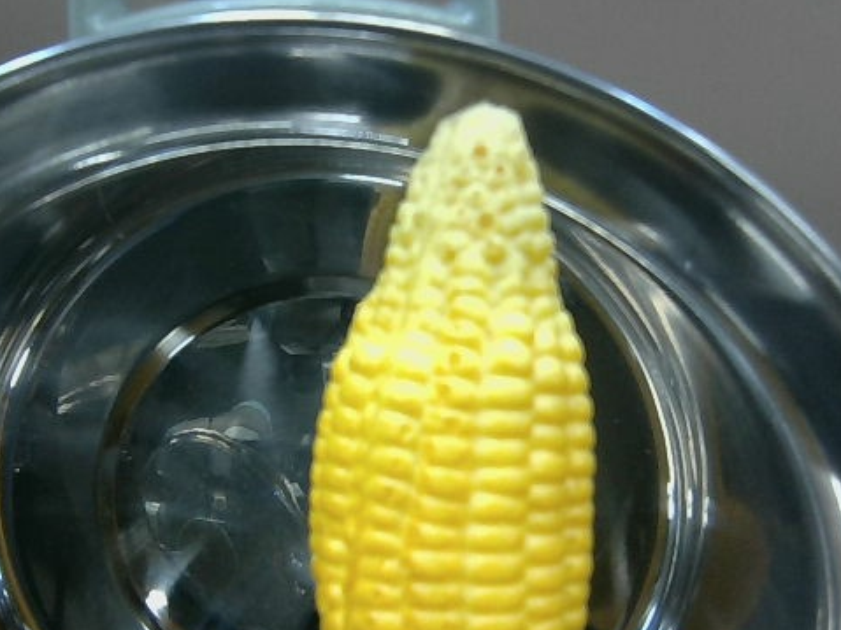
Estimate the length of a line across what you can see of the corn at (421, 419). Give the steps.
Actual size ≈ 4.0 cm
Endpoints: (318, 419), (590, 419)
Size in pixels = 590 - 318 = 272 px
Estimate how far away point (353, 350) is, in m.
0.115
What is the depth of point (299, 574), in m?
0.250
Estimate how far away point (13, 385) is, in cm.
21.9
